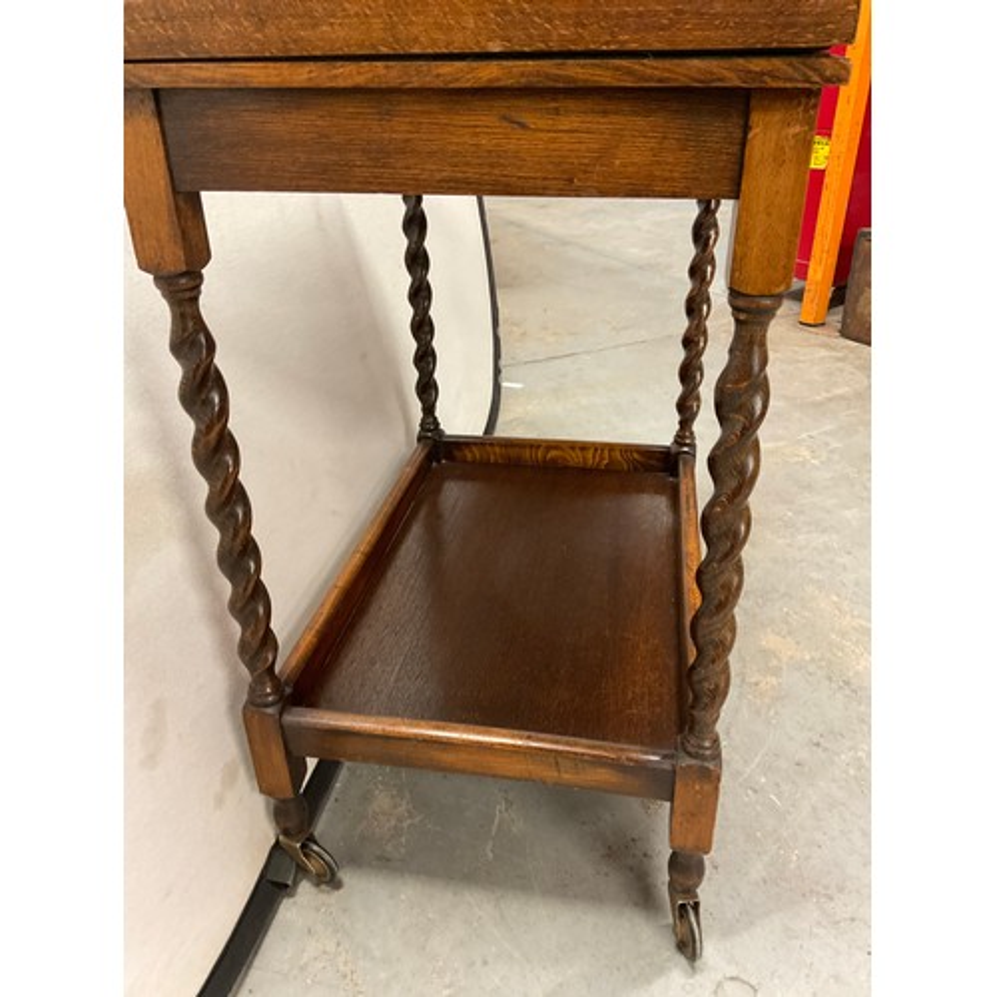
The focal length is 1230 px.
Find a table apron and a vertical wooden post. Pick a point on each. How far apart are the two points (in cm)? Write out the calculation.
Table apron: at (461, 140), depth ≈ 80.2 cm
Vertical wooden post: at (736, 467), depth ≈ 87.3 cm
Offset across the image ≈ 28.6 cm
Depth offset = 87.3 − 80.2 = 7.1 cm
Straight-line distance = √(offset across the image² + depth offset²) = √(28.6² + 7.1²) = 29.5 cm
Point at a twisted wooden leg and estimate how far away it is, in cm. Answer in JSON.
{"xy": [240, 571], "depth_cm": 100.7}
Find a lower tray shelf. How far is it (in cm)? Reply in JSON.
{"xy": [511, 621], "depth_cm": 123.2}
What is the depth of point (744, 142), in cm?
77.2
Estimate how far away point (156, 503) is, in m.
0.97
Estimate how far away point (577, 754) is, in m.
1.02
